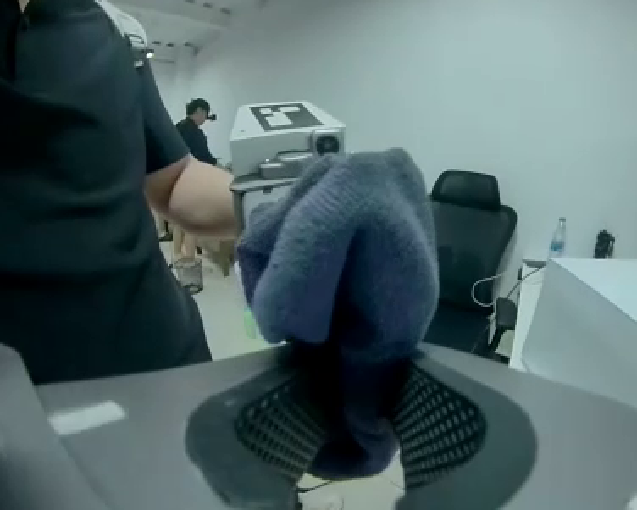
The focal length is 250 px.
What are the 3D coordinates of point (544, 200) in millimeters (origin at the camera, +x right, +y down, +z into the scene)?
(1058, -225, 891)

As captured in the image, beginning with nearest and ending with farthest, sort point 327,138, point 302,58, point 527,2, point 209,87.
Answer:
1. point 327,138
2. point 527,2
3. point 302,58
4. point 209,87

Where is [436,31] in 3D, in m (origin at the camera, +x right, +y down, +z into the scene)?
(0.603, -1.228, 0.974)

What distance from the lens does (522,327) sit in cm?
55.5

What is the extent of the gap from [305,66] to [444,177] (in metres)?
1.458

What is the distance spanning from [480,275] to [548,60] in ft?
3.701

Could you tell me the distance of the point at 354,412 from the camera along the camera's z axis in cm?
10.6

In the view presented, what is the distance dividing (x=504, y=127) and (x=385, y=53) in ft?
2.868

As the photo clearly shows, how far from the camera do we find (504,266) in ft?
3.701

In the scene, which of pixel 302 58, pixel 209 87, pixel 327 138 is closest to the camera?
pixel 327 138

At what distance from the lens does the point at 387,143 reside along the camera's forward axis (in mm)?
1421

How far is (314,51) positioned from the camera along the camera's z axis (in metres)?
1.618

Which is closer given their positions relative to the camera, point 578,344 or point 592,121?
point 578,344

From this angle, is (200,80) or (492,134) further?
(200,80)

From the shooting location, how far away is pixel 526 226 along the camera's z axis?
991mm

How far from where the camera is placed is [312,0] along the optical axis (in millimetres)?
1486

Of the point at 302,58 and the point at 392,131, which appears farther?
the point at 302,58

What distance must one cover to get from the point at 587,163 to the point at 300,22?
2286 mm

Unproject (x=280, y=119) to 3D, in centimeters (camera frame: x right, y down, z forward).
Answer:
(-3.4, -10.9, 19.2)

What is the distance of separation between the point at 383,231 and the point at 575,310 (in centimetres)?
46.5

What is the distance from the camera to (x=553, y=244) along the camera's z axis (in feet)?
2.977

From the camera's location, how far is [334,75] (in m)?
1.547

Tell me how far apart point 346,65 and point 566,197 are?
1589 mm
